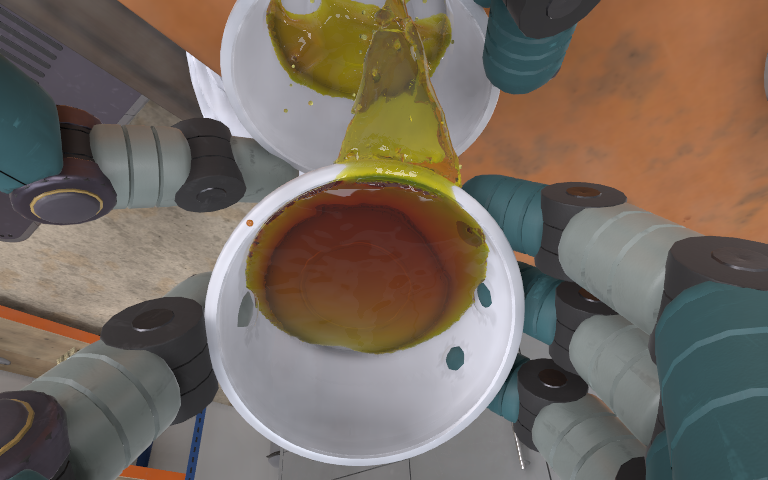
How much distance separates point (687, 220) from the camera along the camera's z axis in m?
0.387

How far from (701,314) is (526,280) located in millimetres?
91

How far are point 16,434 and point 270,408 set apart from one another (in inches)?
3.41

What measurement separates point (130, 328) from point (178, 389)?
0.025 m

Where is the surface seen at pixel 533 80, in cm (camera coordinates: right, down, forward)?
(4.9, -5.2, 16.0)

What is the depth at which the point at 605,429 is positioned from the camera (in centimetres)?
16.1

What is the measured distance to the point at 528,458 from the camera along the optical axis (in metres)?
1.242

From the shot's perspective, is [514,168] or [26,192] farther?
[514,168]

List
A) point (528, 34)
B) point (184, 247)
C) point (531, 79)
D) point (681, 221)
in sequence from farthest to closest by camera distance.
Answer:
1. point (184, 247)
2. point (681, 221)
3. point (531, 79)
4. point (528, 34)

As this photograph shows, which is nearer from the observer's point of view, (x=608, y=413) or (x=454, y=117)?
(x=608, y=413)

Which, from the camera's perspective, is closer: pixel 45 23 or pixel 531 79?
pixel 531 79

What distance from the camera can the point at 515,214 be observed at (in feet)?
0.538

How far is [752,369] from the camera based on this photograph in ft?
0.247

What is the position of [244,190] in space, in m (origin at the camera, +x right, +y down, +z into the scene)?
(-0.064, -0.023, 0.225)

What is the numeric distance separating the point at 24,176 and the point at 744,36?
1.118 feet

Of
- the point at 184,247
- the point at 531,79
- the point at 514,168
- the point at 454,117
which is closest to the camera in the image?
the point at 531,79

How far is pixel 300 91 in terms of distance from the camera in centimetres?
25.6

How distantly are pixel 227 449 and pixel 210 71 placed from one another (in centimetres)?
245.1

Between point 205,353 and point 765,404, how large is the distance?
0.484 feet

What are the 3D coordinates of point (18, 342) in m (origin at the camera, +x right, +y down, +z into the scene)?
(-1.328, 0.372, 1.785)

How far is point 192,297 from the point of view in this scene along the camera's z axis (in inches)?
6.85

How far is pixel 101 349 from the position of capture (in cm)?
14.5

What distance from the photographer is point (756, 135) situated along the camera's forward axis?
0.320m
